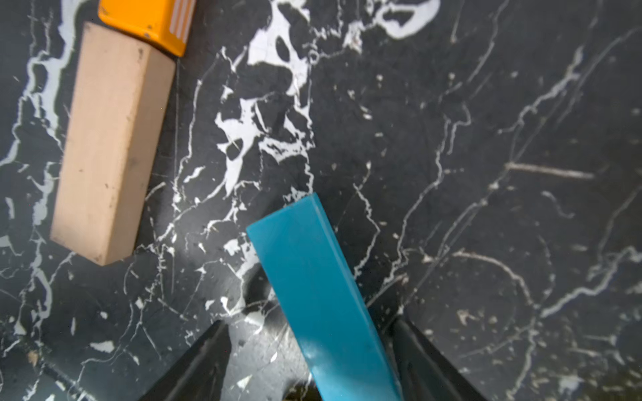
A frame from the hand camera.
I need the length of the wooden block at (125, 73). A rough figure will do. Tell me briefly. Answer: 88 millimetres or so.
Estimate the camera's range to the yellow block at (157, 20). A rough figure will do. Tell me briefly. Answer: 84 millimetres, roughly.
